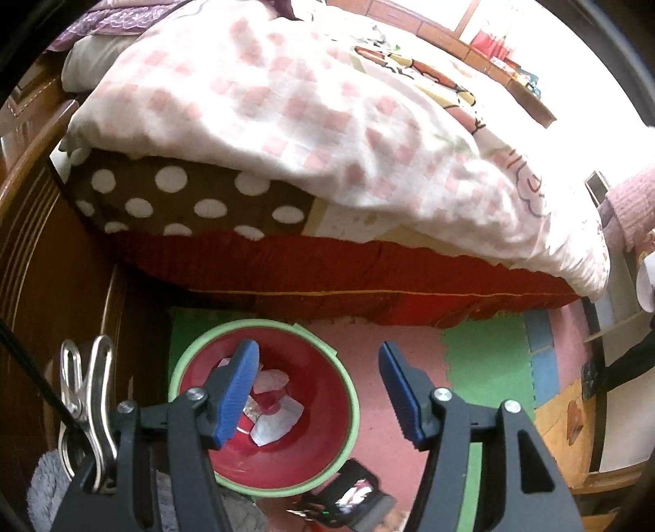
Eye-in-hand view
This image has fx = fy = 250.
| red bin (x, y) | (327, 393) |
